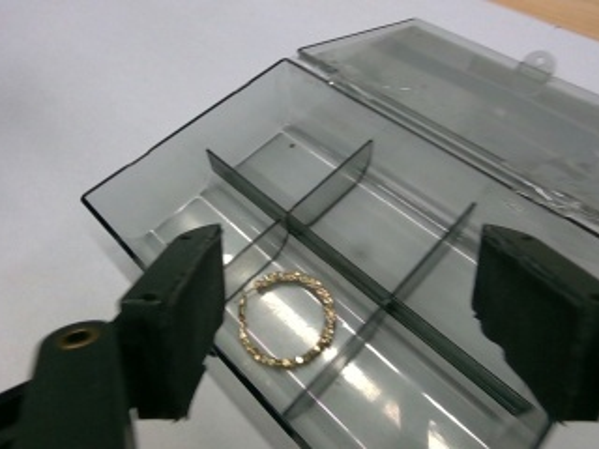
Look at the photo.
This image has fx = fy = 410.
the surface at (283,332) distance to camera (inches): 7.0
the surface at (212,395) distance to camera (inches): 6.6
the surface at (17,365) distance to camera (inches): 7.2
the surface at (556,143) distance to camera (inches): 7.7
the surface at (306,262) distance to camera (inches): 7.6
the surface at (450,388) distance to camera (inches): 6.1
